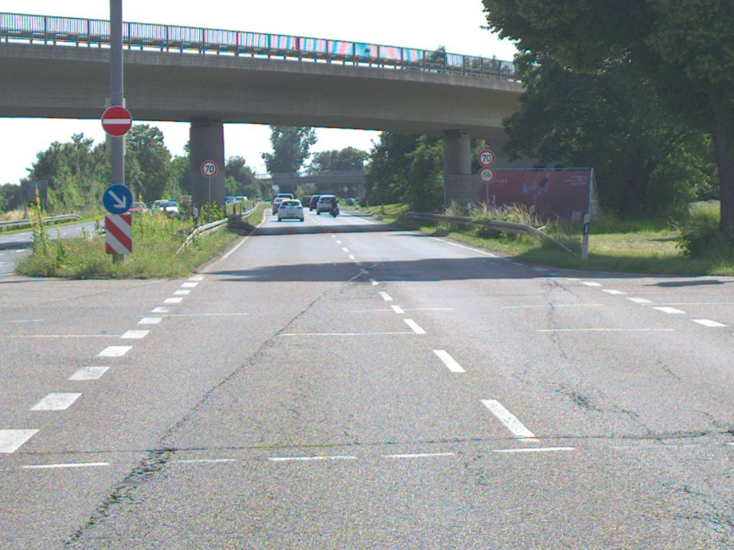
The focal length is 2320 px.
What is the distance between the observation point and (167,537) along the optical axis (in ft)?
34.2

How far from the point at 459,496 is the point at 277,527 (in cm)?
152

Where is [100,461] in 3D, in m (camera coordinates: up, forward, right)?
(-1.07, 13.41, -1.54)

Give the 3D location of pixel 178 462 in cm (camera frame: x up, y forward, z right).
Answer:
(-108, 1349, -109)

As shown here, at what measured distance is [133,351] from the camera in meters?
23.3

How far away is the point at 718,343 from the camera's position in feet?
79.3

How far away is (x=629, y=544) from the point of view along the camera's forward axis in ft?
33.7

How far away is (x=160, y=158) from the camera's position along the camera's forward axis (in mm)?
44524

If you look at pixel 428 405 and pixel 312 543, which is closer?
pixel 312 543

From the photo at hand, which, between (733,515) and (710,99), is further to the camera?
(710,99)

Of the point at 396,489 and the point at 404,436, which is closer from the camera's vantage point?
the point at 396,489

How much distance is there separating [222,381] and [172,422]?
3.80 metres

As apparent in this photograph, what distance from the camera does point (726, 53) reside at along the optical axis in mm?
52222

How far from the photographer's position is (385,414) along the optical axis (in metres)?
16.4

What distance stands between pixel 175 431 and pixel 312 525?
4428 mm

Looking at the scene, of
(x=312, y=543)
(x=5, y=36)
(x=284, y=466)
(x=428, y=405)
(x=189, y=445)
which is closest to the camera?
(x=312, y=543)

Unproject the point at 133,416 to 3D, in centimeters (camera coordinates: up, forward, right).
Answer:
(-99, 1632, -164)

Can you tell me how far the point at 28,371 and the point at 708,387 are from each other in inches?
233

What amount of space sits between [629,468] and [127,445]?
3.16 m

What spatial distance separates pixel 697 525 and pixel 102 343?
14083mm

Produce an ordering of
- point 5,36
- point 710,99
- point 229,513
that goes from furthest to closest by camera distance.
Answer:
point 5,36 > point 710,99 > point 229,513

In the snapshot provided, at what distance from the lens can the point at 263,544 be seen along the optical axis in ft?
33.5

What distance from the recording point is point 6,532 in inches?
418
